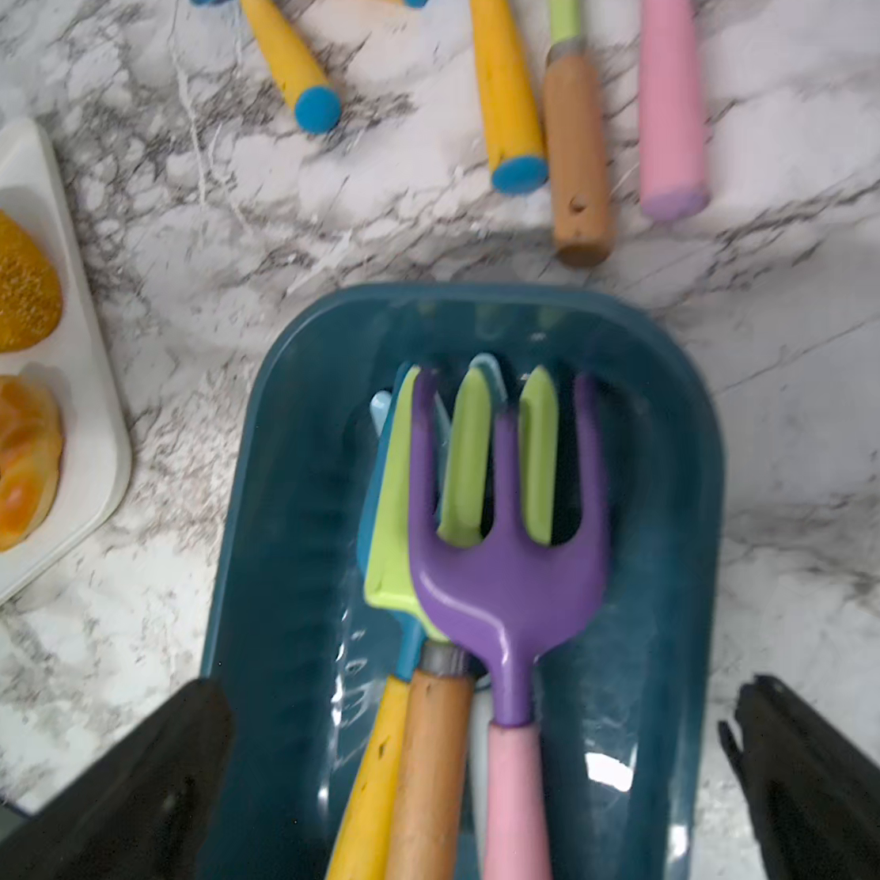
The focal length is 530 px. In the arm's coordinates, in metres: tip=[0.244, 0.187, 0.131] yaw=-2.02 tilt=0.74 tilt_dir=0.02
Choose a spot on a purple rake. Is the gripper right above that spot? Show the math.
Purple rake: pixel (509, 577)
Where the gripper would land: (593, 620)
Gap right in the picture ≈ -0.026 m
Gap up in the picture ≈ 0.013 m
Picture right, in the arm's axes = (cos(yaw), sin(yaw)) = (cos(-2.02), sin(-2.02)) = (-0.434, -0.901)
Picture up, in the arm's axes = (-sin(yaw), cos(yaw)) = (0.901, -0.434)
Move = gap right × picture right + gap up × picture up = -0.026 × (-0.434, -0.901) + 0.013 × (0.901, -0.434) = (0.023, 0.018) m
New position = tip + move = (0.244, 0.187) + (0.023, 0.018) = (0.267, 0.205) m
Distance to move = √(0.023² + 0.018²) = 0.029 m
Lined up (within 0.02 m)? 0.029 ≥ 0.02, so no
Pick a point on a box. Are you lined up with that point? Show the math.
Box: pixel (275, 527)
Where the gripper would land: (593, 620)
Gap right in the picture ≈ -0.122 m
Gap up in the picture ≈ 0.028 m
Picture right, in the arm's axes = (cos(yaw), sin(yaw)) = (cos(-2.02), sin(-2.02)) = (-0.434, -0.901)
Picture up, in the arm's axes = (-sin(yaw), cos(yaw)) = (0.901, -0.434)
Move = gap right × picture right + gap up × picture up = -0.122 × (-0.434, -0.901) + 0.028 × (0.901, -0.434) = (0.078, 0.098) m
New position = tip + move = (0.244, 0.187) + (0.078, 0.098) = (0.322, 0.285) m
Distance to move = √(0.078² + 0.098²) = 0.125 m
Lined up (within 0.02 m)? 0.125 ≥ 0.02, so no
